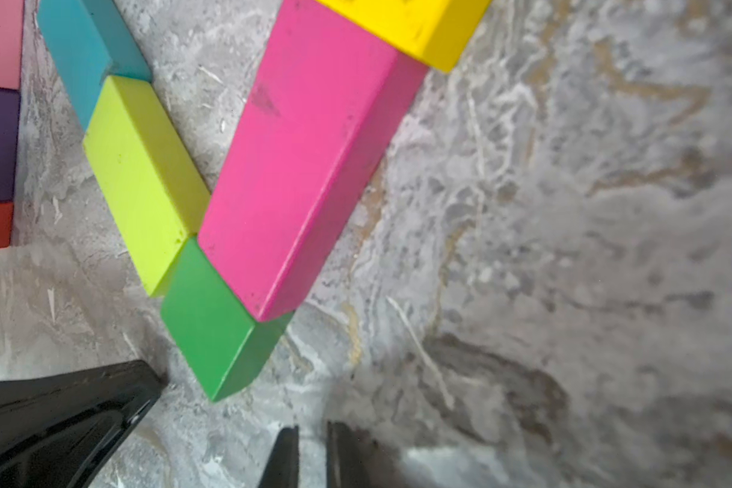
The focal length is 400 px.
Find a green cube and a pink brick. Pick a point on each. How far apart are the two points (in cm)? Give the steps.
Green cube: at (225, 343), depth ≈ 10.0 cm
Pink brick: at (334, 91), depth ≈ 7.4 cm
Difference across the image ≈ 5.7 cm
Depth difference = 10.0 - 7.4 = 2.6 cm
Distance = √(difference across the image² + depth difference²) = √(5.7² + 2.6²) = 6.3 cm
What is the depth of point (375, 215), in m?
0.088
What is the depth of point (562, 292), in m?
0.067
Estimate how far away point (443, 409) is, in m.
0.082
